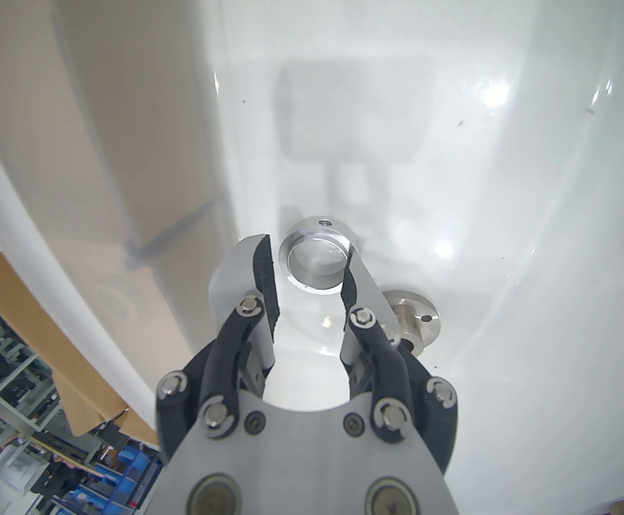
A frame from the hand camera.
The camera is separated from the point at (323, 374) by 22 centimeters.
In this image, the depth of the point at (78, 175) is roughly 6 centimeters.
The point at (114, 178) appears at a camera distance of 7 centimeters.
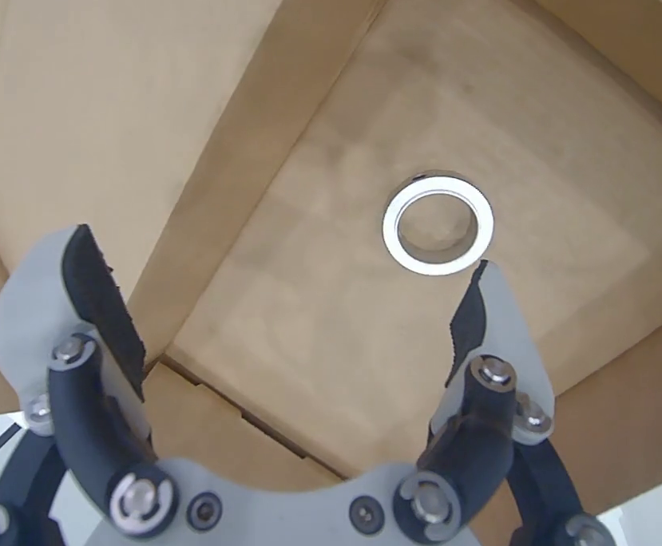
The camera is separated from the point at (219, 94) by 12 centimeters.
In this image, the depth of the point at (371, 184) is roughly 19 centimeters.
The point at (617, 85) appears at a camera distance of 16 centimeters.
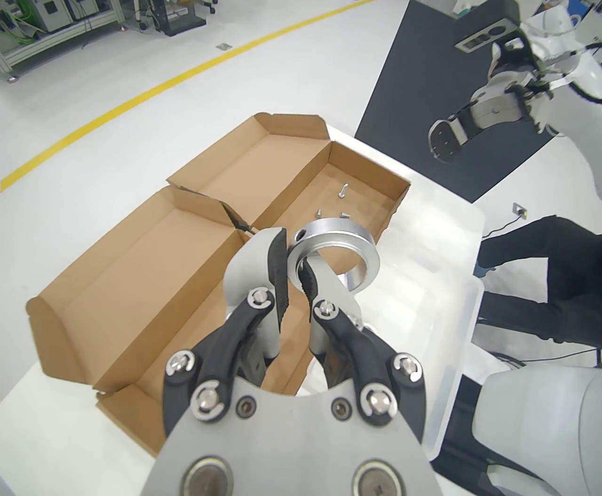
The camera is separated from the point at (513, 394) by 36 centimeters.
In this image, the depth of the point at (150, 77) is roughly 176 centimeters.
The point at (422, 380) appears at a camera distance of 7 centimeters.
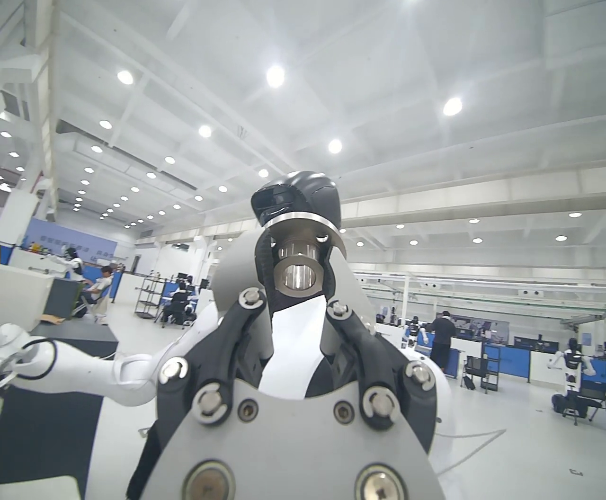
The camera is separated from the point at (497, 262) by 535 centimeters.
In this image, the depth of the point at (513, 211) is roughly 385 centimeters.
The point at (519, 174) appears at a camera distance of 364 centimeters.
